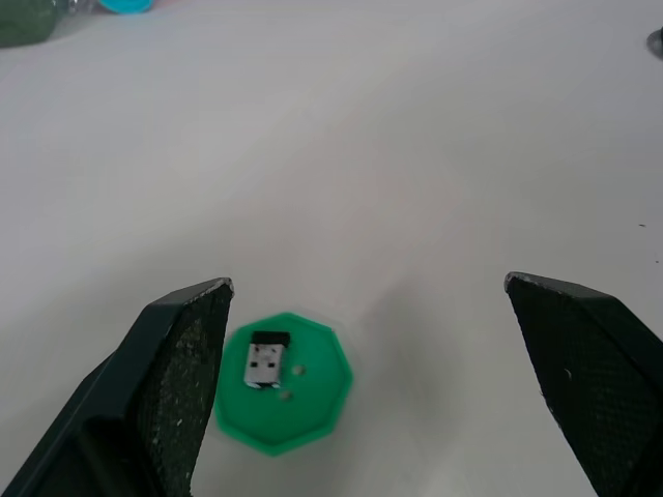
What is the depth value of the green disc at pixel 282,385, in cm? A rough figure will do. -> It's 14 centimetres away.
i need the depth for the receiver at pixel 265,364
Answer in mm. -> 140 millimetres from the camera.
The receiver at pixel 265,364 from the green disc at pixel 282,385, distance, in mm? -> Close to 9 millimetres.
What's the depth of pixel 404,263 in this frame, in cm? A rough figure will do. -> Maybe 18 centimetres.
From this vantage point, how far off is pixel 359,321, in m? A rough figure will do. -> Pixel 359,321 sits about 0.16 metres away.
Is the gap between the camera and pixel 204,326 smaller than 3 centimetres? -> Nope.
